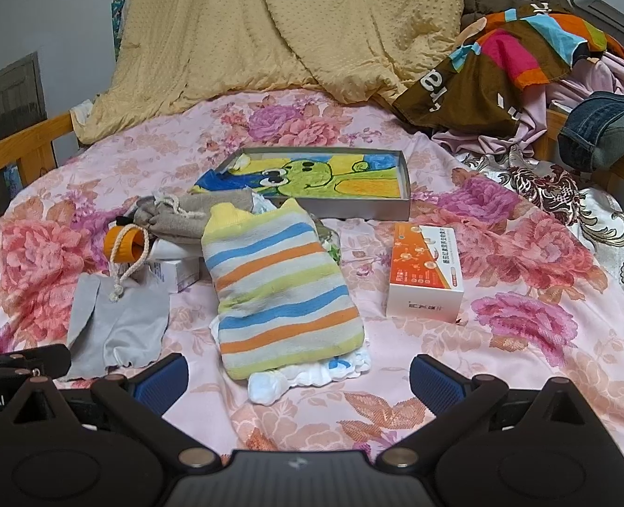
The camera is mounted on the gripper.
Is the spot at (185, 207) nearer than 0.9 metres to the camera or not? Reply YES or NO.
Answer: YES.
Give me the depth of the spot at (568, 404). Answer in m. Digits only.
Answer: 0.065
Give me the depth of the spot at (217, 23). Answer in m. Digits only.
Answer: 0.874
